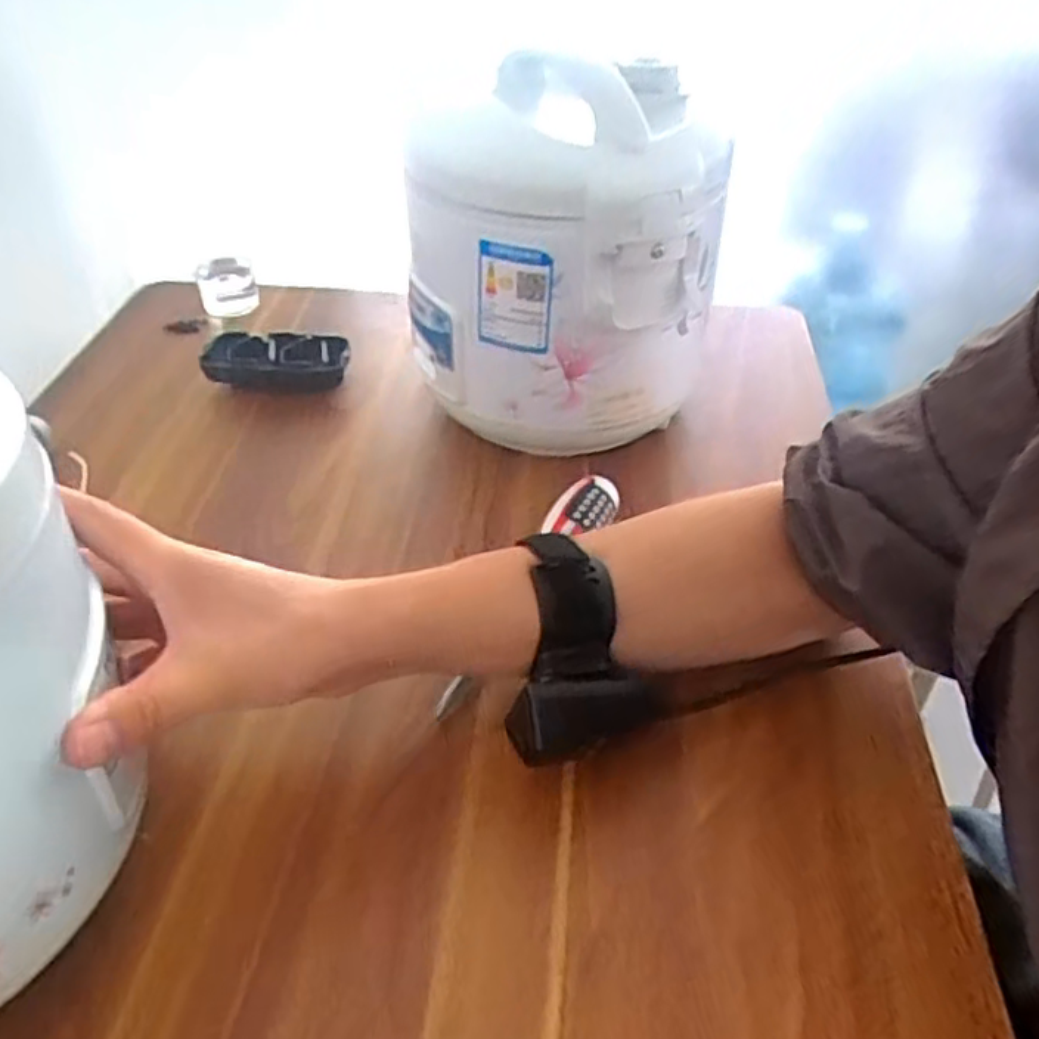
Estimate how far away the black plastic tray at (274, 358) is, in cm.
68.1
